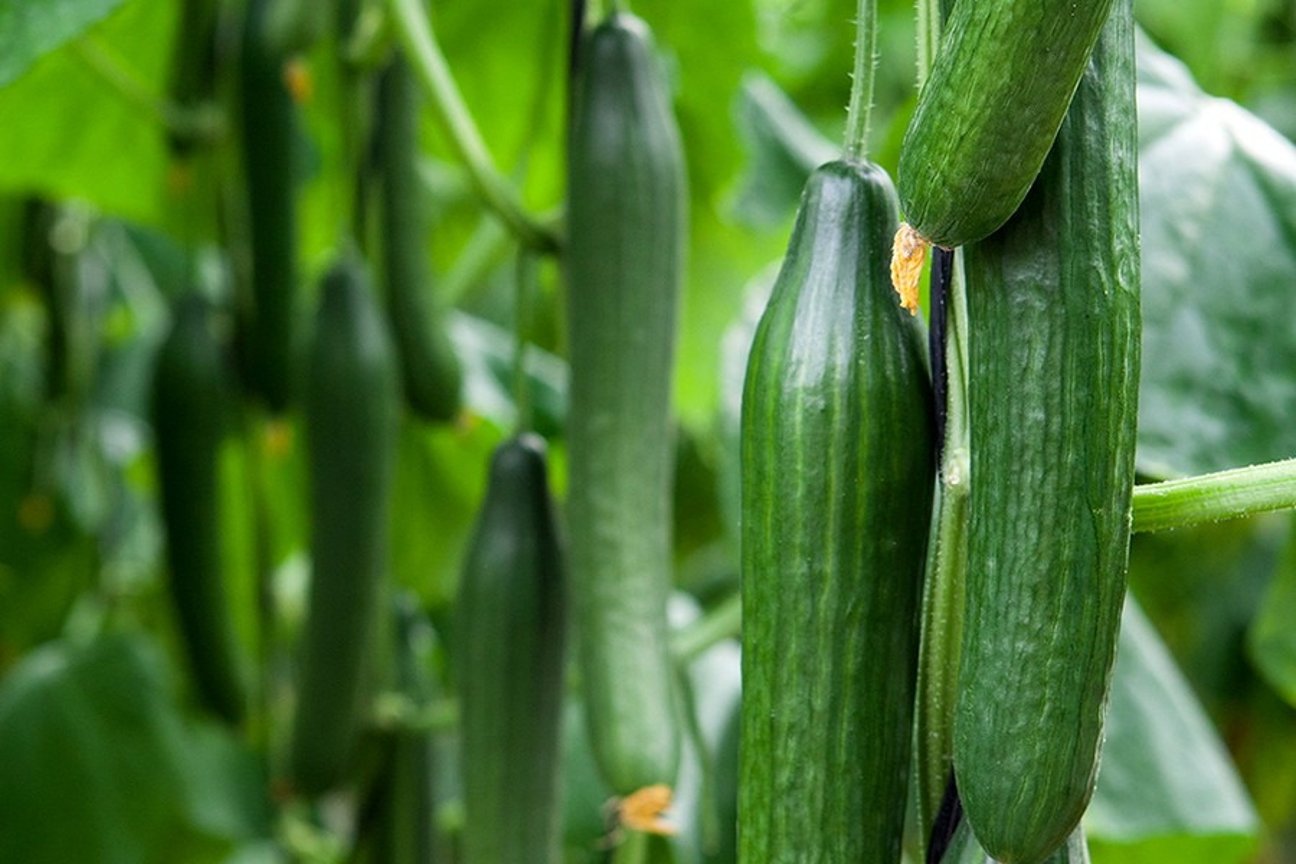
Input: What distance separates the surface at column 995, row 637 from the camera? Reply in plain English.
Output: About 66.1 centimetres.
Input: Taking depth into account, what's the distance between the yellow blossom remnant located at column 907, row 265 and the dark green cucumber located at column 625, row 393? Reply in plain English.
Output: roughly 22.9 centimetres
Input: I'd like to know the distance between the surface at column 946, row 195 and the surface at column 995, row 637. Reply in plain English.
Output: Straight line: 11.3 centimetres.
